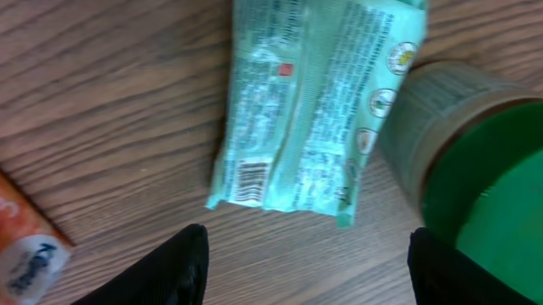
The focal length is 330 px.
Swinging the camera to the right, is the snack bag seen at (33, 249) lost from view earlier or later than the middle of the current shot?

earlier

Which way, right or left, is the wrong direction to pan the camera to centre the snack bag seen at (33, 249)?

right

